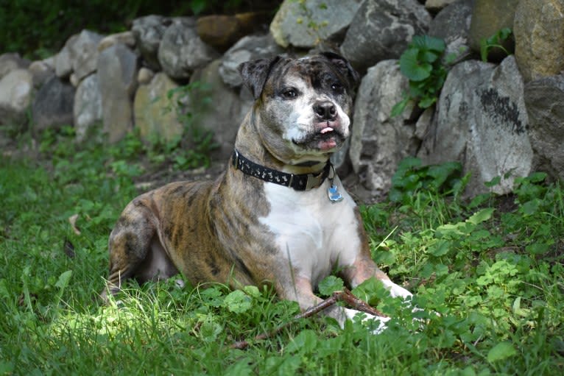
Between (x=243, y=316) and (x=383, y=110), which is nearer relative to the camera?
(x=243, y=316)

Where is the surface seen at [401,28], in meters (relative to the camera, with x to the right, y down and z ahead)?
(0.85, -1.14, 5.15)

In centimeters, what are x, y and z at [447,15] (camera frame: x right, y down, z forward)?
(111, -116, 486)

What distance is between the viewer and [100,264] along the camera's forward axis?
14.0 feet

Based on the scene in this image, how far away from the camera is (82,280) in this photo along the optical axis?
13.2 ft

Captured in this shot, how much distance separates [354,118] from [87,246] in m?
2.11

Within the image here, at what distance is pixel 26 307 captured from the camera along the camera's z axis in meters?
3.67

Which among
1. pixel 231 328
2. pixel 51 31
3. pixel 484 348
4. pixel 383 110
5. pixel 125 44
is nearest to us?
pixel 484 348

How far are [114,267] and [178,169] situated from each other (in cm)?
278

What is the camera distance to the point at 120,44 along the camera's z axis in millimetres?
7848

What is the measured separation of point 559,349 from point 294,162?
1.45 metres

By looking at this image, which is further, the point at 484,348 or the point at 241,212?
the point at 241,212

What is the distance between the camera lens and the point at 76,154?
7.57 meters

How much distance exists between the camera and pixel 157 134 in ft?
24.0

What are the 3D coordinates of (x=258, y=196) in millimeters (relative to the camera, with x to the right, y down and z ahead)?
(-115, 39, 3484)

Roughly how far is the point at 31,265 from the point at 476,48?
3.03 metres

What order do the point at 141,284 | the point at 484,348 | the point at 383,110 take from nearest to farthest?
1. the point at 484,348
2. the point at 141,284
3. the point at 383,110

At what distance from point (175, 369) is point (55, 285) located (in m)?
1.32

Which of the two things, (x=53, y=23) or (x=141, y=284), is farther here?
(x=53, y=23)

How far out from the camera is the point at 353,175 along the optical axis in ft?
17.8

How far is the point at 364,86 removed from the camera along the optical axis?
5258mm

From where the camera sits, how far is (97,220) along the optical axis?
4.94m

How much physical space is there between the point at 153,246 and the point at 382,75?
205 cm
